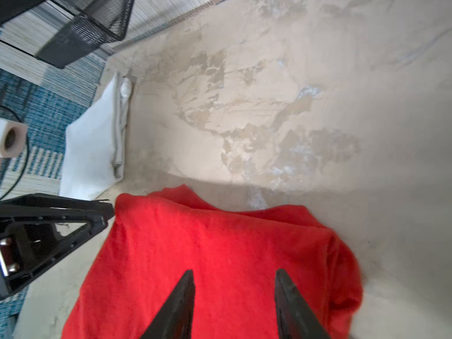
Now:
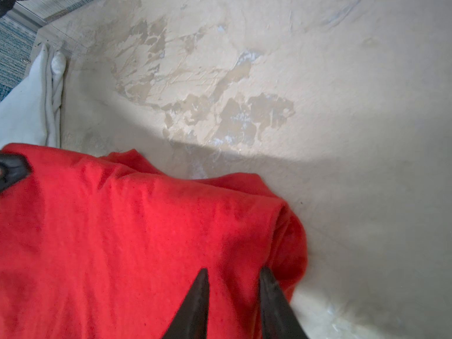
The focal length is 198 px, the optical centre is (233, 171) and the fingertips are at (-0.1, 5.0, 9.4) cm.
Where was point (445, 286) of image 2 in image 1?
out of view
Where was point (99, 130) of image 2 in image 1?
[160, 149]
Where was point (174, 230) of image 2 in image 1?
[229, 259]
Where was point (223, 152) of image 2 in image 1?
[282, 181]
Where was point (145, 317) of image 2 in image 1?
out of view
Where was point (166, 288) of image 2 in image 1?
[227, 314]
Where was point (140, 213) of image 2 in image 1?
[198, 244]
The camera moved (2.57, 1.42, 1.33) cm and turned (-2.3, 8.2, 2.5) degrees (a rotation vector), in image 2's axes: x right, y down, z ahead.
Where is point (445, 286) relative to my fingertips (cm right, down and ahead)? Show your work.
Match in image 1: out of view, so can't triangulate
Depth by eye ≈ 9.0 cm
Right of the camera ≈ 9.7 cm
Down from the camera ≈ 5.0 cm
From the fingertips = (right, down, depth) − fingertips = (9.7, 5.0, 9.0) − (-0.1, 5.0, 9.4) = (9.8, 0.0, -0.4) cm
Between the fingers? no
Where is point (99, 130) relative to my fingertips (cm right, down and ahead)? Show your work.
Match in image 1: (160, 149)
Lens distortion: small
Corrected for the turn = (160, 149) rotated by (2.3, -8.2, -2.5) degrees = (124, 143)
Disparity in x = 124 − 99 = 25 px
Pixels from centre = 124 − 233 = -109 px
Depth = (focal length × move right − pixels from centre × move ahead) ÷ disparity = (198 × 2.57 − (-109) × 1.33) ÷ 25 = (508.86 − (-144.97)) ÷ 25 = 653.83 ÷ 25 = 26.2 cm
Right of the camera ≈ -17.9 cm
Down from the camera ≈ -5.1 cm
From the fingertips = (right, down, depth) − fingertips = (-17.9, -5.1, 26.2) − (-0.1, 5.0, 9.4) = (-17.8, -10.1, 16.8) cm
Between the fingers? no
